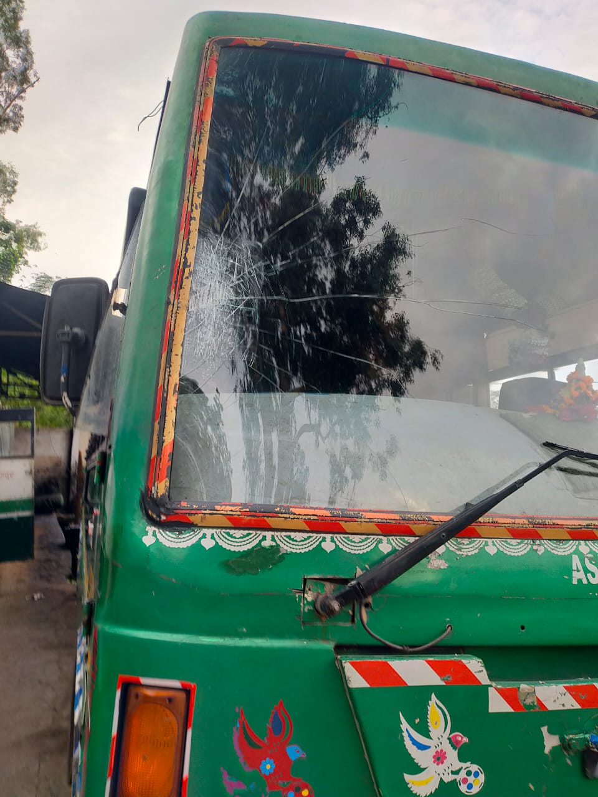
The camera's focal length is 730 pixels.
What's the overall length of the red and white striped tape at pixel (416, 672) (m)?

0.23 m

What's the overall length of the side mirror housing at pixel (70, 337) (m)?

0.32 m

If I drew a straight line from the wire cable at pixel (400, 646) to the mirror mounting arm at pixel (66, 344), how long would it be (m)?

1.06 m

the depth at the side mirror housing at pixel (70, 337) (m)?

1.75 m

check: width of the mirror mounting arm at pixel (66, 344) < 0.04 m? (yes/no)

yes

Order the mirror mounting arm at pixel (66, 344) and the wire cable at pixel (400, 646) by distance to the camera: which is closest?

the wire cable

